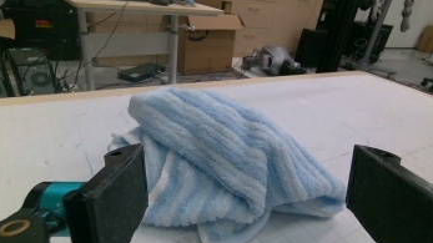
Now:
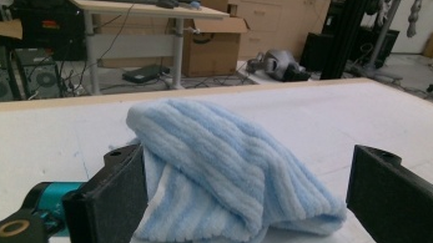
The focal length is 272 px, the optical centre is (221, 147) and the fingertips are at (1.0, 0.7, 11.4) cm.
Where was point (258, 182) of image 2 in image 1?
[261, 165]
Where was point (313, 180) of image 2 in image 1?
[314, 162]
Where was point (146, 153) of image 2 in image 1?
[149, 142]
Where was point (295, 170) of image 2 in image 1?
[296, 153]
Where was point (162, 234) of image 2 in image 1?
[167, 219]
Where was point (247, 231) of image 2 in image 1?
[251, 212]
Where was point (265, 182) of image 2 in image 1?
[267, 165]
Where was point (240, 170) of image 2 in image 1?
[242, 153]
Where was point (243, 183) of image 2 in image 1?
[246, 167]
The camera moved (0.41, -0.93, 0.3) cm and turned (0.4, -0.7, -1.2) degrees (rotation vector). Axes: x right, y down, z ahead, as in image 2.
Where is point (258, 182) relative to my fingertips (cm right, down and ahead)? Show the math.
Same point in image 1: (261, 165)
Lens distortion: small
Corrected for the turn = (261, 165) rotated by (-0.4, 0.7, 1.2) degrees = (264, 168)
Shift in y = 168 - 182 = -14 px
Pixels from centre = 168 - 147 = 21 px
Depth = (focal length * move down - pixels from centre * move ahead) / shift = (272 * (-0.93) - 21 * 0.3) / (-14) = (-252.96 - 6.3) / (-14) = -259.26 / (-14) = 18.5 cm
Right of the camera = (x - centre x) * depth / focal length = (258 - 221) * 18.5 / 272 = 2.5 cm
Down from the camera = (y - centre y) * depth / focal length = (182 - 147) * 18.5 / 272 = 2.4 cm
From the fingertips = (right, down, depth) - fingertips = (2.5, 2.4, 18.5) - (1.0, 0.7, 11.4) = (1.5, 1.7, 7.1) cm
Between the fingers? no
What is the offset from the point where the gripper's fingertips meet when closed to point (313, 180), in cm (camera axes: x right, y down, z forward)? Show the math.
Same point in image 1: (314, 162)
Lens distortion: small
Corrected for the turn = (314, 162) rotated by (-0.4, 0.7, 1.2) degrees = (317, 166)
Shift in y = 166 - 180 = -14 px
Pixels from centre = 166 - 147 = 19 px
Depth = (focal length * move down - pixels from centre * move ahead) / shift = (272 * (-0.93) - 19 * 0.3) / (-14) = (-252.96 - 5.7) / (-14) = -258.66 / (-14) = 18.5 cm
Right of the camera = (x - centre x) * depth / focal length = (313 - 221) * 18.5 / 272 = 6.3 cm
Down from the camera = (y - centre y) * depth / focal length = (180 - 147) * 18.5 / 272 = 2.2 cm
From the fingertips = (right, down, depth) - fingertips = (6.3, 2.2, 18.5) - (1.0, 0.7, 11.4) = (5.3, 1.5, 7.1) cm
Between the fingers? no
